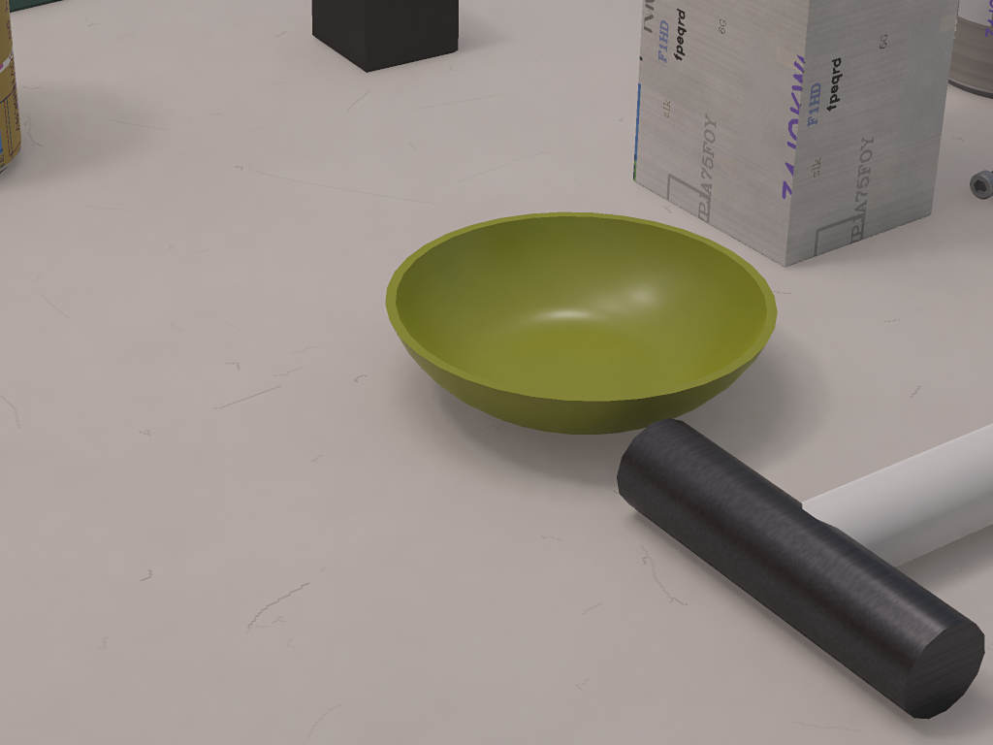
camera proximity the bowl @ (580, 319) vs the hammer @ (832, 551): The hammer
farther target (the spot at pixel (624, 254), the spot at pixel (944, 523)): The spot at pixel (624, 254)
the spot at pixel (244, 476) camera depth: 0.64 metres
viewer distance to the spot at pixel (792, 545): 0.57 metres
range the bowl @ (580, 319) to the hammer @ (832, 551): 0.17 metres
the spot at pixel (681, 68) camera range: 0.77 metres
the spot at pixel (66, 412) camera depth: 0.67 metres
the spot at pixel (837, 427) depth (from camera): 0.67 metres
